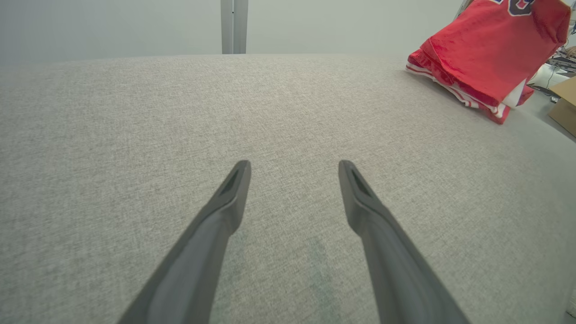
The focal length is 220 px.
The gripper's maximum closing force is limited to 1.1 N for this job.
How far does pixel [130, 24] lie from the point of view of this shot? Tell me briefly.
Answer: It's about 0.48 m away.
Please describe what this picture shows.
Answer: Two dark gripper fingers extend over a mostly empty light grey surface, with a red garment with white trim at the upper right and part of a brown box at the right edge.
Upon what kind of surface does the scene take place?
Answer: A light grey, textured surface
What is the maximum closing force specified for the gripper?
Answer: 1.1 N
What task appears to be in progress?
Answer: The task appears to involve handling clothing, although nothing is currently held.
